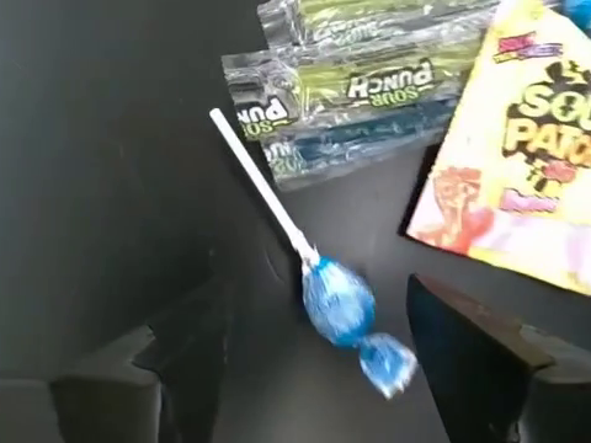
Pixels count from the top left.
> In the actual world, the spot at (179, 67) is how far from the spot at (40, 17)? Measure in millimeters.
46 mm
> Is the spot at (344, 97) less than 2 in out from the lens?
no
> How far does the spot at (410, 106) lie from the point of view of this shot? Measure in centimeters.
13.3 cm
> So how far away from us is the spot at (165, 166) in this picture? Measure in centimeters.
12.3 cm
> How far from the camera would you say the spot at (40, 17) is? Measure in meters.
0.122 m
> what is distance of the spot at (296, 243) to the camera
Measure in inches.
4.8 in
